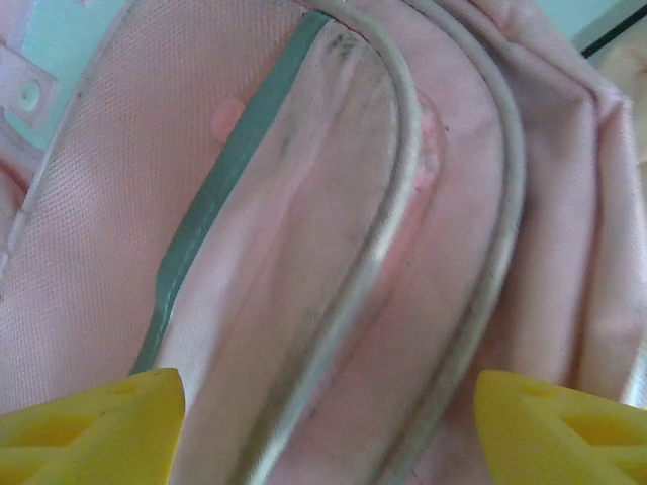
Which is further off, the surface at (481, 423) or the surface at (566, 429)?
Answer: surface at (481, 423)
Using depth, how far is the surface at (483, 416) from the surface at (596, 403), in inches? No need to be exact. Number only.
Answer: 1
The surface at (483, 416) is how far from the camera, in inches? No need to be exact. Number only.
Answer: 4
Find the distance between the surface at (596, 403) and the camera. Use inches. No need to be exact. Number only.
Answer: 3
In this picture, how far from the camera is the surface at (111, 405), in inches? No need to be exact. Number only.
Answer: 3
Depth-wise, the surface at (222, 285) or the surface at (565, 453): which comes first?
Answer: surface at (565, 453)
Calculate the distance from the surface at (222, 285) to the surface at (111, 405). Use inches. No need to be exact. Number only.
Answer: 2
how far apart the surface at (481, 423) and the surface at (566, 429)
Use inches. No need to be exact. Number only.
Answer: 1
